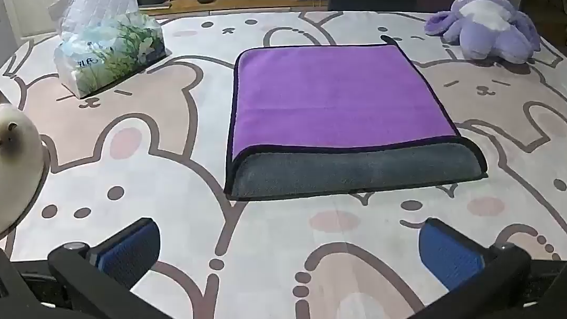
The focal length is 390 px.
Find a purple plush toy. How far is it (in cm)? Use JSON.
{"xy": [481, 20], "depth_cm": 64.3}
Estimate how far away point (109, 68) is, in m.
0.550
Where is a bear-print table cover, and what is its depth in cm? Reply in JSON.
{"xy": [142, 148], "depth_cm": 45.7}
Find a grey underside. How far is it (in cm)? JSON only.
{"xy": [265, 174], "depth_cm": 39.7}
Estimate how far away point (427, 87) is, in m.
0.559
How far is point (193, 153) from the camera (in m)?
0.453
